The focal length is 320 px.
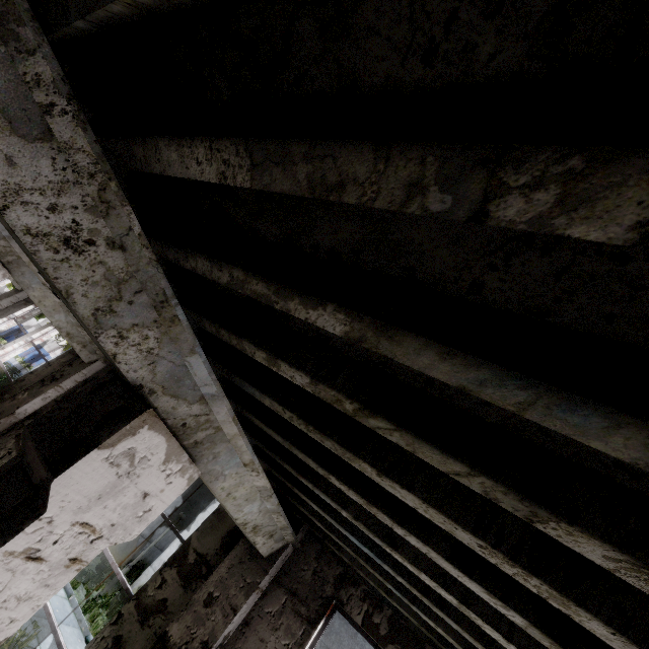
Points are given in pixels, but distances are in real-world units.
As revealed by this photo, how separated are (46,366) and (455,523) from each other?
31.6 ft

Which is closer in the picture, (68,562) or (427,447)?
(427,447)

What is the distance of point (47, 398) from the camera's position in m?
6.80

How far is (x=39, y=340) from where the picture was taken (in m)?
9.07

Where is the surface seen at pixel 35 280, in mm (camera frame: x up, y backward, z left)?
(821, -6039, 5369)

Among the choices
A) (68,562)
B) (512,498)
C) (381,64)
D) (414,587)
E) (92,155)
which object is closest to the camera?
(381,64)

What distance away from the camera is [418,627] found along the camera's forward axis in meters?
3.51

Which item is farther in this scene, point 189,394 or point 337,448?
point 189,394

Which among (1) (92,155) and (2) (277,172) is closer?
(2) (277,172)

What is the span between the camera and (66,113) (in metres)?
1.19

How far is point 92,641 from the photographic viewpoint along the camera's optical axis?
12.4 feet

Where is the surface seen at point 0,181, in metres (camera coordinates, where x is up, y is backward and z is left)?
(0.54, -1.22, 1.22)

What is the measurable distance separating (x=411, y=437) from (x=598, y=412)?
70 centimetres

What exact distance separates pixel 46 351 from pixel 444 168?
5595 centimetres

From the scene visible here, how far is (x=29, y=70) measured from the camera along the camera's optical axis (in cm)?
111

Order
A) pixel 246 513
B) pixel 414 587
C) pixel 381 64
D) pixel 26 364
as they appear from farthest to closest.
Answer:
1. pixel 26 364
2. pixel 246 513
3. pixel 414 587
4. pixel 381 64

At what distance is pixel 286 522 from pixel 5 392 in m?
7.62

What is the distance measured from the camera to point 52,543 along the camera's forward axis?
67.7 inches

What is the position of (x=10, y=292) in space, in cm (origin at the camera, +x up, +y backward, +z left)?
(104, -1059, 1025)

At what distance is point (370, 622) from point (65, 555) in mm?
3339

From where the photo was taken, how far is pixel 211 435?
2.45 meters

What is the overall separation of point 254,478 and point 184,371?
58.1 inches

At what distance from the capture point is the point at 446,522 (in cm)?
156
